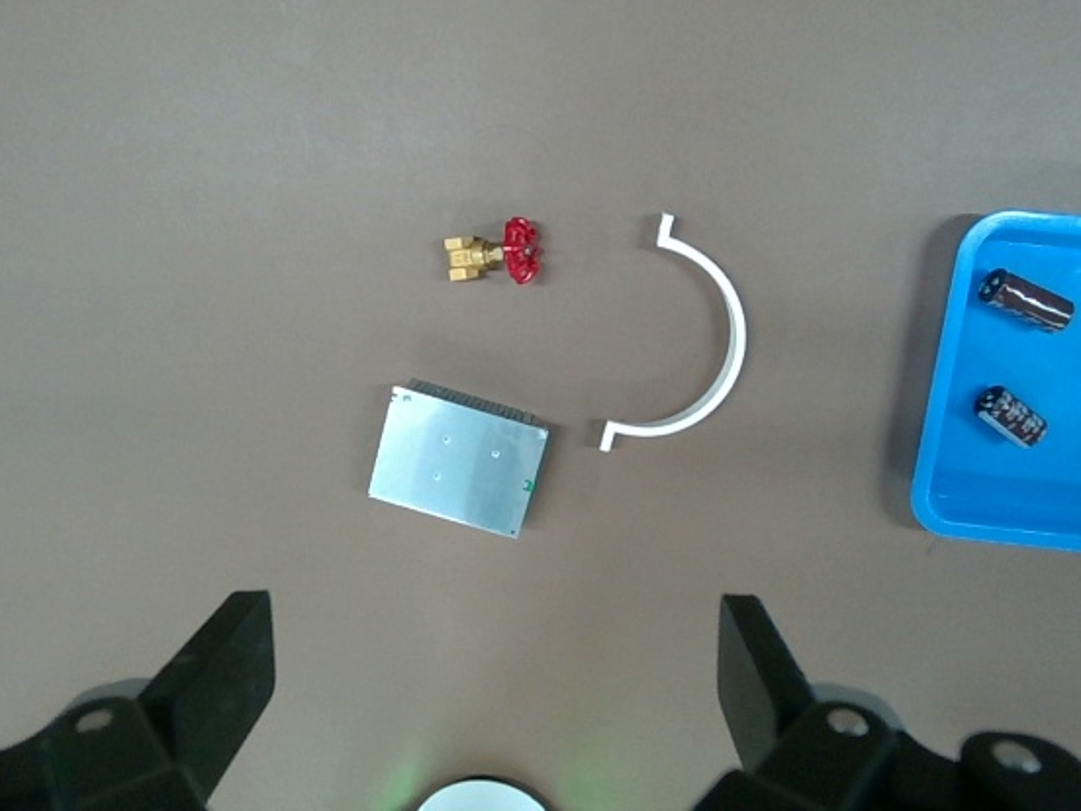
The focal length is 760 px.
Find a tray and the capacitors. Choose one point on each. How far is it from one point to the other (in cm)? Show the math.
Tray: pixel (946, 459), depth ≈ 63.0 cm
Capacitors: pixel (1025, 296), depth ≈ 57.6 cm
Difference across the image ≈ 13.6 cm
Depth difference = 63.0 - 57.6 = 5.4 cm
Distance = √(difference across the image² + depth difference²) = √(13.6² + 5.4²) = 14.6 cm
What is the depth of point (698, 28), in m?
0.58
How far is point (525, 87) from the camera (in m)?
0.60
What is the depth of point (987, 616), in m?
0.66
